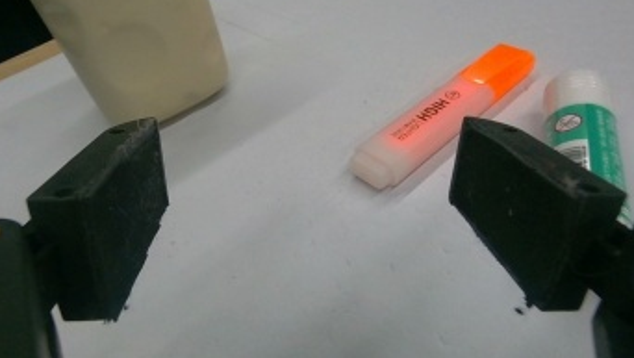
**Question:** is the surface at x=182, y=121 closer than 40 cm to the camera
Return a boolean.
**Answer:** true

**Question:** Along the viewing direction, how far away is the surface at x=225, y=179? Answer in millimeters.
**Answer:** About 203 mm from the camera.

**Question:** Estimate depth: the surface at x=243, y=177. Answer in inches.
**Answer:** Its depth is about 8 in.

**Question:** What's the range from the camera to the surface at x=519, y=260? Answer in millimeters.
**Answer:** Roughly 89 mm.

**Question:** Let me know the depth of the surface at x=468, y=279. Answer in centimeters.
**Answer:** It's 15 cm away.

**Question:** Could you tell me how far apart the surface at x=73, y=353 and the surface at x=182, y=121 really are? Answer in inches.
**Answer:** Roughly 6 in in a straight line.

